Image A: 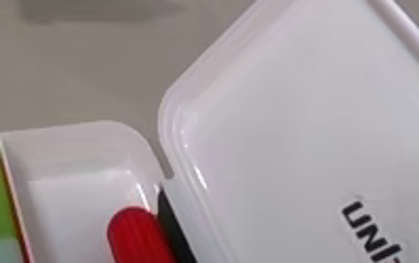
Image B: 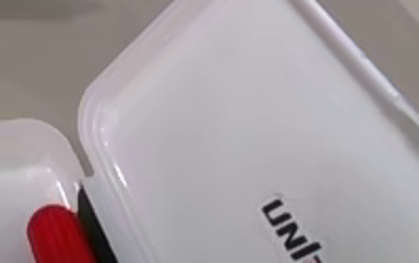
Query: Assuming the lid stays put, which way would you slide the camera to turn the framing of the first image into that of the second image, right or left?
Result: right
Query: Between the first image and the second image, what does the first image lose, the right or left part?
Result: right
